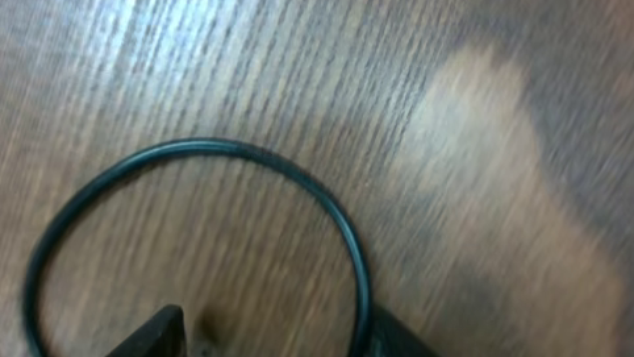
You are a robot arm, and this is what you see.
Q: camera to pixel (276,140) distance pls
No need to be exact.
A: Around 10 centimeters.
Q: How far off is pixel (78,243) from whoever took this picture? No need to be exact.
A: Roughly 10 centimeters.
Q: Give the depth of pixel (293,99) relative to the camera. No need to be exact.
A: Somewhere near 10 centimeters.
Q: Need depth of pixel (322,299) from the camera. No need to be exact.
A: Maybe 10 centimeters.
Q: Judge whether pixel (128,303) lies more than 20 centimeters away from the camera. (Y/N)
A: N
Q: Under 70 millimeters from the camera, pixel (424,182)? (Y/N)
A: N
